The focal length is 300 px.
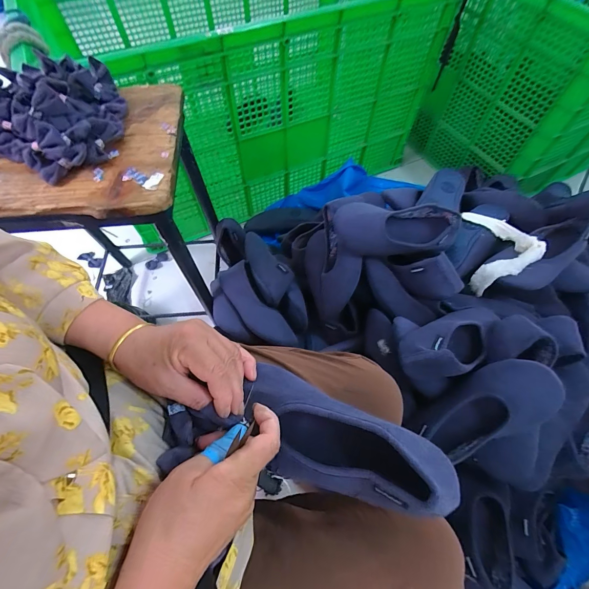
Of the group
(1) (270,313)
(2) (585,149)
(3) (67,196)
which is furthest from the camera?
(2) (585,149)

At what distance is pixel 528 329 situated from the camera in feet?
1.571

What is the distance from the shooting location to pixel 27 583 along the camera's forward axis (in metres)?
0.141

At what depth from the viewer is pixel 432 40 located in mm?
840

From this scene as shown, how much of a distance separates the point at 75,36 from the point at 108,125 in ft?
3.081

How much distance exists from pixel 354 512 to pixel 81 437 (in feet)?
0.855

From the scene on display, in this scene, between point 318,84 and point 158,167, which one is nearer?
point 158,167

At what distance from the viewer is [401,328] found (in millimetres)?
506

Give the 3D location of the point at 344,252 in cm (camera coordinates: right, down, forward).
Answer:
(9.4, -8.0, 57.1)

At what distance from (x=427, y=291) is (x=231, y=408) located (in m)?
0.428

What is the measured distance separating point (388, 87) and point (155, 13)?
82.8 centimetres

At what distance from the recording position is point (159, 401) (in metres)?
0.306

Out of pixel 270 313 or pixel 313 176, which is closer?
pixel 270 313

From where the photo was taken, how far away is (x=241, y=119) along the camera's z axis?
0.789m

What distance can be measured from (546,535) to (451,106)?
3.969 ft

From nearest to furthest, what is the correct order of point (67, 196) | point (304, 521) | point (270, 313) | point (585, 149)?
point (304, 521) < point (67, 196) < point (270, 313) < point (585, 149)

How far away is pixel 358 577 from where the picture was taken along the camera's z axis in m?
0.255

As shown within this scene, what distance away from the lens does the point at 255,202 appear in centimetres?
105.5

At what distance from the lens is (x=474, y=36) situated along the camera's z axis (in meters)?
0.868

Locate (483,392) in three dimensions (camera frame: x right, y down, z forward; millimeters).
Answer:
(280, 145, 447)

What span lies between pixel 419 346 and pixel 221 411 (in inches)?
12.27

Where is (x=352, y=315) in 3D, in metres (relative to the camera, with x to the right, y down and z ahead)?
(0.120, 0.044, 0.631)

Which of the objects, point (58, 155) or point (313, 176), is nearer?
point (58, 155)
